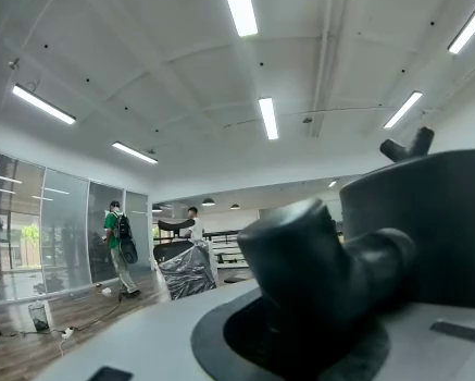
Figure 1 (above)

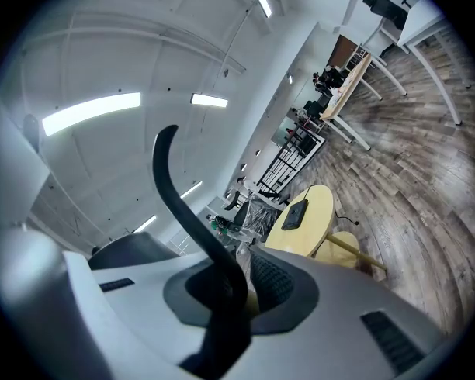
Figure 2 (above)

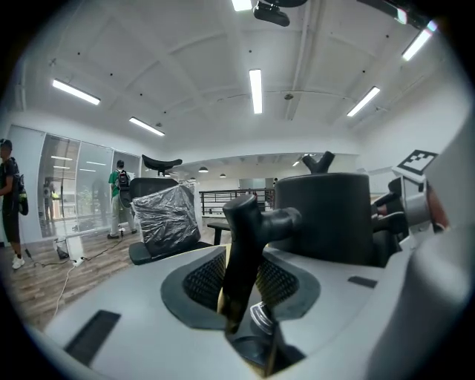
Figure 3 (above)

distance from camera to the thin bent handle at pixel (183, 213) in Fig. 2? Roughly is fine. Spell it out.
Seven centimetres.
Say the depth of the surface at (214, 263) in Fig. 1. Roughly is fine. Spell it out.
One hundred fifty-one centimetres.
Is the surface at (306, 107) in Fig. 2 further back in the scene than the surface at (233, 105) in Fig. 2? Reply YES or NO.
NO.
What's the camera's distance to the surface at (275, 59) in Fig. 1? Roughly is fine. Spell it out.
Two hundred nineteen centimetres.
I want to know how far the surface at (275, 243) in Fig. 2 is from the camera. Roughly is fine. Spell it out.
Sixty-nine centimetres.
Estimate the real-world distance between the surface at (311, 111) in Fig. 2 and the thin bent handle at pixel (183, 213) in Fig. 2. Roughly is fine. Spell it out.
Four hundred thirty-two centimetres.
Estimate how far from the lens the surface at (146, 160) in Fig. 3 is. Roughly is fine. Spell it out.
Seventy-three centimetres.
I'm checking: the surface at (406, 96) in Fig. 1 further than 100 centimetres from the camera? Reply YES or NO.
YES.
